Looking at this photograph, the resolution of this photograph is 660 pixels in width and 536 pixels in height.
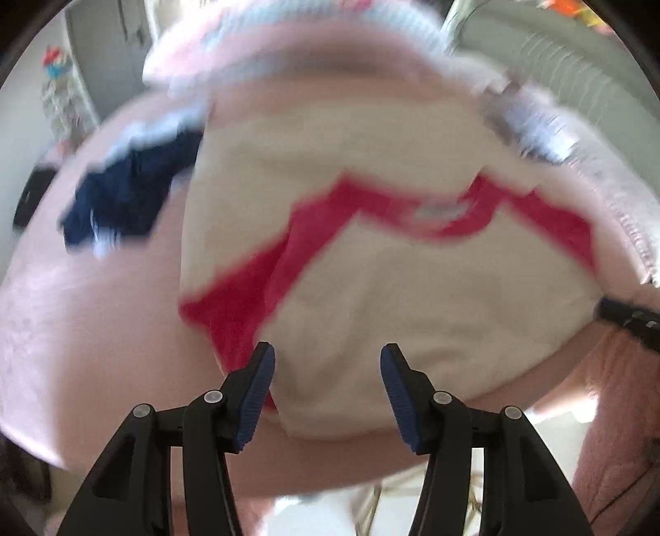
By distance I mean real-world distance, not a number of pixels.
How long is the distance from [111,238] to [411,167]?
0.349 m

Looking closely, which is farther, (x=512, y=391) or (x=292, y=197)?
(x=292, y=197)

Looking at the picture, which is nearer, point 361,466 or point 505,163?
point 361,466

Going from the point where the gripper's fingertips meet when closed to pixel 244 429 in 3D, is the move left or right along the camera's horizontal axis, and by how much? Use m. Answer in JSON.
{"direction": "left", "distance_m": 0.026}

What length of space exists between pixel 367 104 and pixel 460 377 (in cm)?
32.0

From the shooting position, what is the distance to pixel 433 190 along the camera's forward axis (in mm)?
190

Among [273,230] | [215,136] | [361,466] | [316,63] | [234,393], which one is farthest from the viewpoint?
[316,63]

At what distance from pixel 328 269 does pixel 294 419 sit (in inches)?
3.52

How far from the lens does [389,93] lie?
0.951 ft

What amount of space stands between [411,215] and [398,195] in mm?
23

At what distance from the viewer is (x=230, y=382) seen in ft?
0.275

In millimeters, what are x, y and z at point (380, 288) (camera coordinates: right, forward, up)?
(31, 147, -4)

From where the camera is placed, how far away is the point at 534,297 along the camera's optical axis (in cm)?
13.5

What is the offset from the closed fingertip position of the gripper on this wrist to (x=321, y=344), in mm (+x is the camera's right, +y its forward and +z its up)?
(-3, 2, 1)

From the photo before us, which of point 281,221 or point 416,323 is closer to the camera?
point 416,323

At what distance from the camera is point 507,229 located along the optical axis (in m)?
0.165

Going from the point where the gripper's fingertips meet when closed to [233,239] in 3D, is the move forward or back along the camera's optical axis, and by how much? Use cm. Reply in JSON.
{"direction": "forward", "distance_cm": 5.2}

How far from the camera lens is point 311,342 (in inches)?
5.23

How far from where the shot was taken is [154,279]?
0.626 feet

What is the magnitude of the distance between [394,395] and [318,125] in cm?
27.5

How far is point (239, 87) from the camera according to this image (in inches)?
17.45

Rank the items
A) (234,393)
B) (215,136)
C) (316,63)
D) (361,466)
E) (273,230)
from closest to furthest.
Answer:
(234,393) → (361,466) → (273,230) → (215,136) → (316,63)

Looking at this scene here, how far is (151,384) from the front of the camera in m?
0.145

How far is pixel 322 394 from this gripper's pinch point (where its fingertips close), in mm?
25

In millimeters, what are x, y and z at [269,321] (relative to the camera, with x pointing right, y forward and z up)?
(-32, 139, -22)

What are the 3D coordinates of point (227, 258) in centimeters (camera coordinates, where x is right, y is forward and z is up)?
(-7.2, 17.2, 1.7)

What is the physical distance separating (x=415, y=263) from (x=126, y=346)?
0.238 meters
